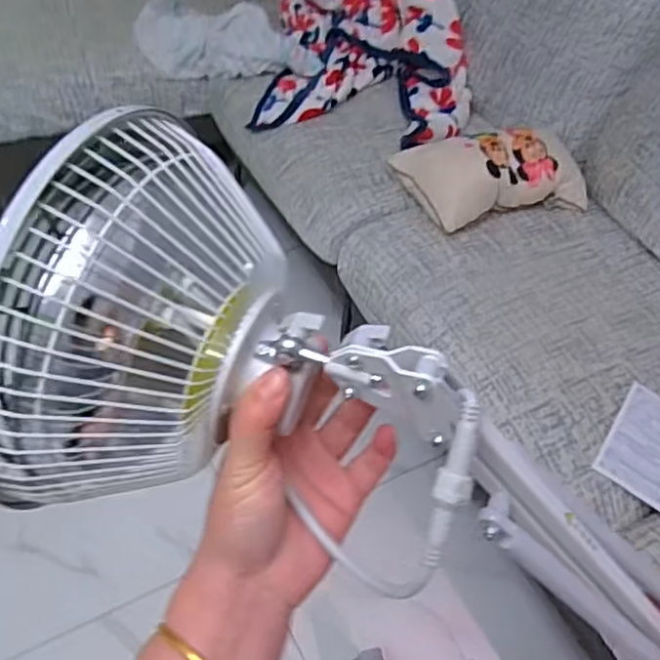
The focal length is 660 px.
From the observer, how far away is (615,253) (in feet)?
4.53

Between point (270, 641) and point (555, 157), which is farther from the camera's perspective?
point (555, 157)

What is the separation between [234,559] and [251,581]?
0.040 feet

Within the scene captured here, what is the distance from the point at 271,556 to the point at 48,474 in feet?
0.34

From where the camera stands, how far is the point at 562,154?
1.48 metres

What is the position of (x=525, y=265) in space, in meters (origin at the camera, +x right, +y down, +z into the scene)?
(0.394, -0.131, 1.337)

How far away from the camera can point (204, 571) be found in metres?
0.30

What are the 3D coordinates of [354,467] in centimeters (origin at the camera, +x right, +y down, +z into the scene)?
(1.3, 7.0, 34.1)

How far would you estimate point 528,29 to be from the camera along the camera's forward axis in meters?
1.52

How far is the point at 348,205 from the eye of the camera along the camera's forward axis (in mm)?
1437

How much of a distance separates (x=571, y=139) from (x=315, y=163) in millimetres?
591

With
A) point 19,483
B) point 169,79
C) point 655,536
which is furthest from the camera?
point 169,79

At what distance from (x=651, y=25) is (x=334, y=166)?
2.303 feet

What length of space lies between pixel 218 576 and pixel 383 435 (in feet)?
0.33

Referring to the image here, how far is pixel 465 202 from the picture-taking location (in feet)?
4.36

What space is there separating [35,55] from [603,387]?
1570 millimetres

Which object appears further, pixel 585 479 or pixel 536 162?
pixel 536 162

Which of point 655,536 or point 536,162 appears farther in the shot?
point 536,162

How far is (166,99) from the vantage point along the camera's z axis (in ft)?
5.88

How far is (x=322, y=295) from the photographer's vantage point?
67.36 inches

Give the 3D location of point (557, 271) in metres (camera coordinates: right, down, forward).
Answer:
(0.459, -0.117, 1.336)

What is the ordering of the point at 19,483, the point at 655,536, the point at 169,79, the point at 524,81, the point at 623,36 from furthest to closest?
the point at 169,79, the point at 524,81, the point at 623,36, the point at 655,536, the point at 19,483

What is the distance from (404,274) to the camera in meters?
1.32
